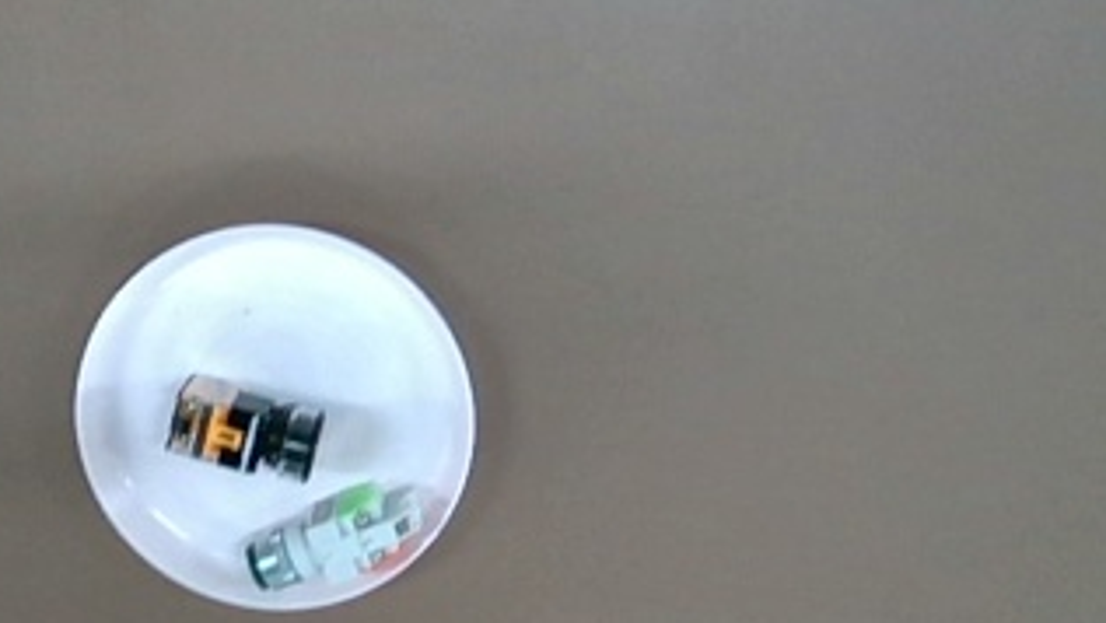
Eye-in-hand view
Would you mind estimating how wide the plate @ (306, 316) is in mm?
183

